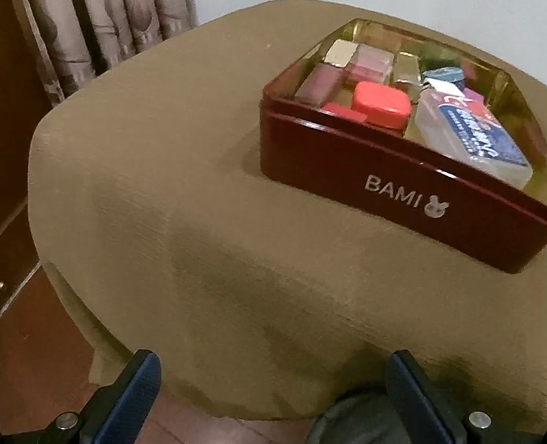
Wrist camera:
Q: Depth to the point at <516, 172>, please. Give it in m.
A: 0.160 m
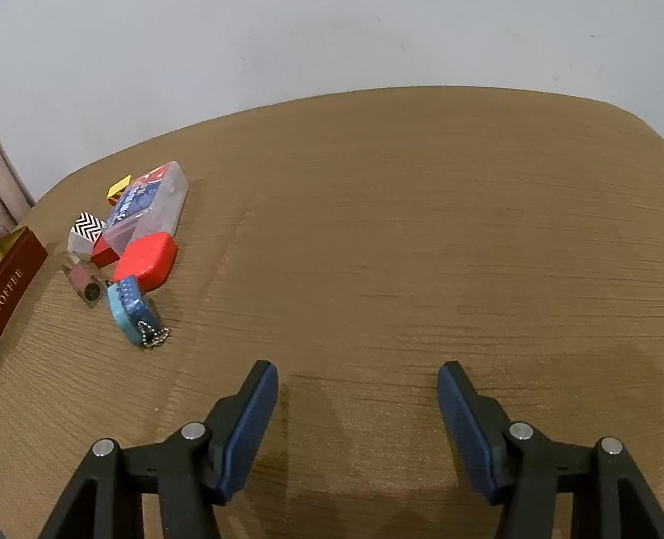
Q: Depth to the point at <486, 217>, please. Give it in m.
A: 0.177 m
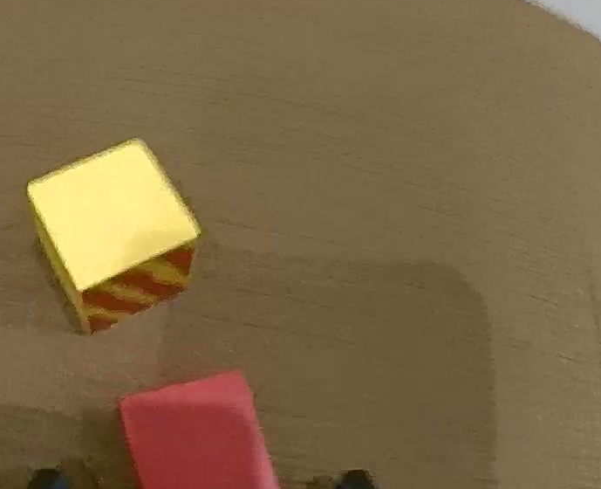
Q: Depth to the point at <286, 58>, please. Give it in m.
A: 0.202 m
